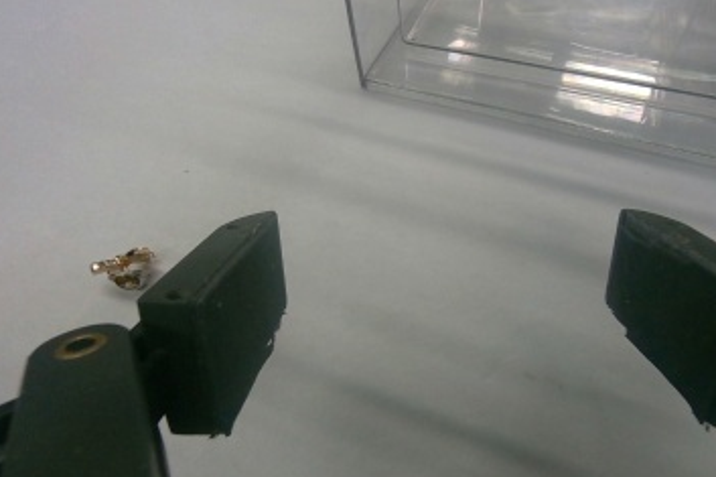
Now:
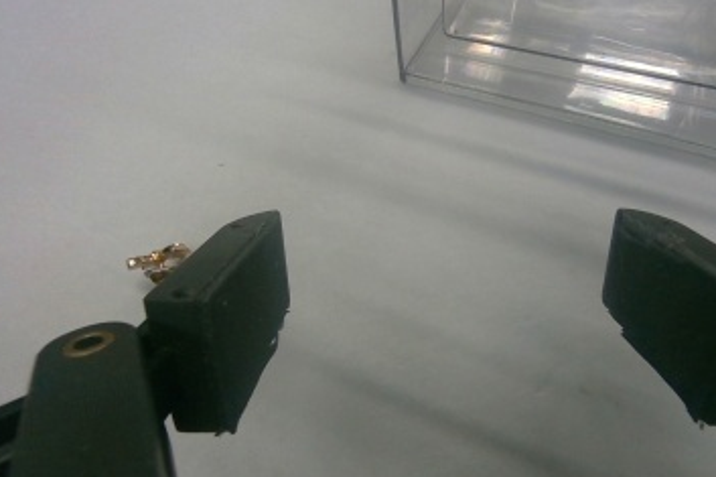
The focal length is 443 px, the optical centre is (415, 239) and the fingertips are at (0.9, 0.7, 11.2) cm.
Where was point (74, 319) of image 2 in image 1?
[39, 324]
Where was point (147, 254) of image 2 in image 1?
[110, 258]
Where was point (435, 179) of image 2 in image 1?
[396, 182]
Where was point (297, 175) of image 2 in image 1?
[261, 180]
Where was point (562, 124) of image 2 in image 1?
[517, 125]
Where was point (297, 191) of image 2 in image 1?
[262, 196]
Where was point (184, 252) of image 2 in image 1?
[148, 256]
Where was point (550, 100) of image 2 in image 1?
[514, 104]
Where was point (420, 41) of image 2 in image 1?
[380, 48]
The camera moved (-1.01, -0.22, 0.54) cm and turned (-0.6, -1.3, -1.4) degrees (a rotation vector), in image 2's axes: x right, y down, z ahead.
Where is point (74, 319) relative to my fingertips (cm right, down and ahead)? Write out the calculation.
In image 1: (39, 324)
Lens distortion: small
Without the rotation = (39, 324) rotated by (0.6, 1.3, 1.4) degrees = (55, 309)
Shift in x = 55 - 74 = -19 px
Pixels from centre = 55 - 415 = -360 px
Depth = (focal length · move right - pixels from centre · move ahead) / shift = (443 · (-1.01) - (-360) · 0.54) / (-19) = (-447.43 - (-194.4)) / (-19) = -253.03 / (-19) = 13.3 cm
Right of the camera ≈ -10.4 cm
Down from the camera ≈ 2.5 cm
Offset = (right, down, depth) - fingertips = (-10.4, 2.5, 13.3) - (0.9, 0.7, 11.2) = (-11.3, 1.8, 2.1) cm
Would the fingertips close on that exact spot? no
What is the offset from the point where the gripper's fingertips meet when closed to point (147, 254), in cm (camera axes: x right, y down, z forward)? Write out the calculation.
In image 1: (110, 258)
Lens distortion: small
Without the rotation = (110, 258) rotated by (0.6, 1.3, 1.4) degrees = (124, 246)
Shift in x = 124 - 147 = -23 px
Pixels from centre = 124 - 415 = -291 px
Depth = (focal length · move right - pixels from centre · move ahead) / shift = (443 · (-1.01) - (-291) · 0.54) / (-23) = (-447.43 - (-157.14)) / (-23) = -290.29 / (-23) = 12.6 cm
Right of the camera = (x - centre x) · depth / focal length = (147 - 415) · 12.6 / 443 = -7.6 cm
Down from the camera = (y - centre y) · depth / focal length = (254 - 239) · 12.6 / 443 = 0.4 cm
Offset = (right, down, depth) - fingertips = (-7.6, 0.4, 12.6) - (0.9, 0.7, 11.2) = (-8.5, -0.3, 1.4) cm
Would the fingertips close on that exact spot? no
